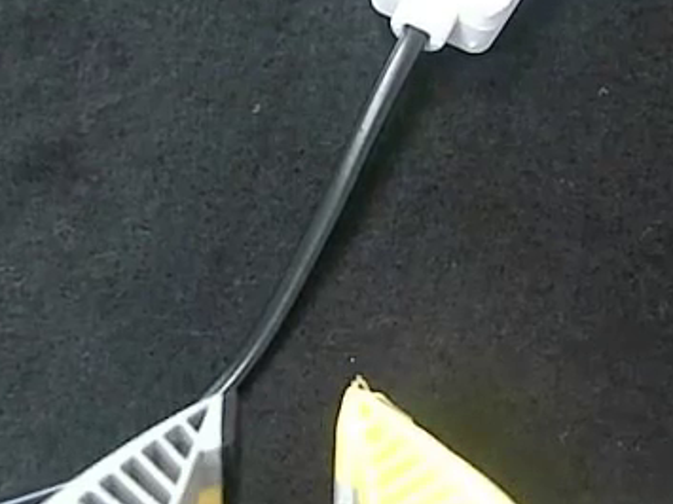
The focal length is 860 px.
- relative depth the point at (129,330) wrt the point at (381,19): -3 centimetres.
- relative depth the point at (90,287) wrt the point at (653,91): -3 centimetres.
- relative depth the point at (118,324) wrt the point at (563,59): -3 centimetres.
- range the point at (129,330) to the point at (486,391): 7 centimetres.
